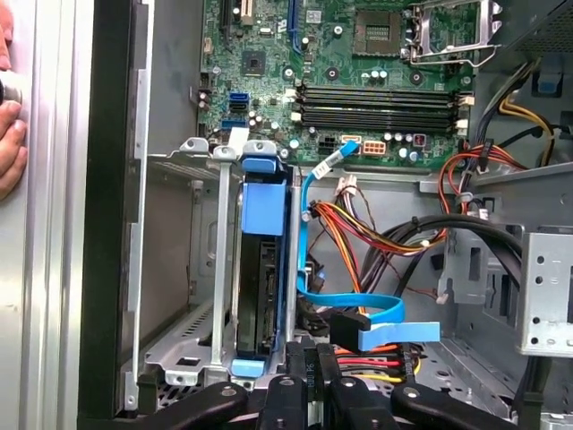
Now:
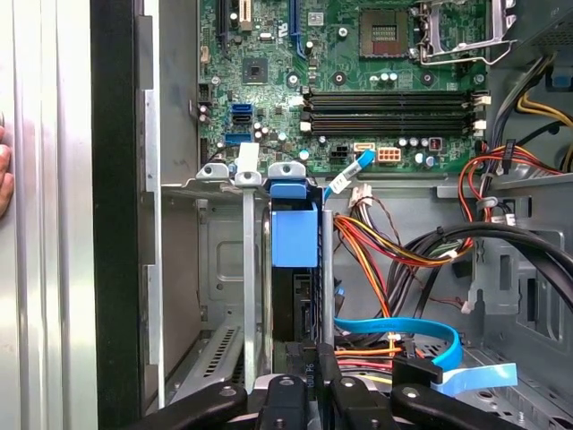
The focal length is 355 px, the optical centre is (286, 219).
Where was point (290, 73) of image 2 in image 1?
[286, 66]
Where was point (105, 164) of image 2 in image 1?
[99, 131]
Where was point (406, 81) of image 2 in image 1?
[396, 80]
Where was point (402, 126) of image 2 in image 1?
[389, 122]
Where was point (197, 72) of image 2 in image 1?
[200, 61]
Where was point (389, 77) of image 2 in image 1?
[379, 75]
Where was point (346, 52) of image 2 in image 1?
[340, 49]
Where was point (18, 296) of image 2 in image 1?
[24, 262]
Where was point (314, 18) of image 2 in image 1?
[312, 16]
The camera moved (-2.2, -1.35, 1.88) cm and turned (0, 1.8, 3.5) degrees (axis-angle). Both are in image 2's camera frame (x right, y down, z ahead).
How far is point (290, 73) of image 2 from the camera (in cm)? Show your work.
Same point in image 1: (286, 66)
Lens distortion: small
With the camera's turn undone = (286, 66) rotated by (0, -1.8, -3.5) degrees = (265, 66)
Parallax in x = 265 - 290 = -25 px
Pixels from centre = 265 - 286 = -21 px
Depth = (focal length * move right - pixels from centre * move ahead) / parallax = (355 * (-2.2) - (-21) * 1.88) / (-25) = (-781 - (-39.48)) / (-25) = -741.52 / (-25) = 29.7 cm
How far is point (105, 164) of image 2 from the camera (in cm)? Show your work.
Same point in image 1: (99, 131)
Lens distortion: small
With the camera's turn undone = (99, 131) rotated by (0, -1.8, -3.5) degrees = (79, 142)
Parallax in x = 79 - 105 = -26 px
Pixels from centre = 79 - 286 = -207 px
Depth = (focal length * move right - pixels from centre * move ahead) / parallax = (355 * (-2.2) - (-207) * 1.88) / (-26) = (-781 - (-389.16)) / (-26) = -391.84 / (-26) = 15.1 cm
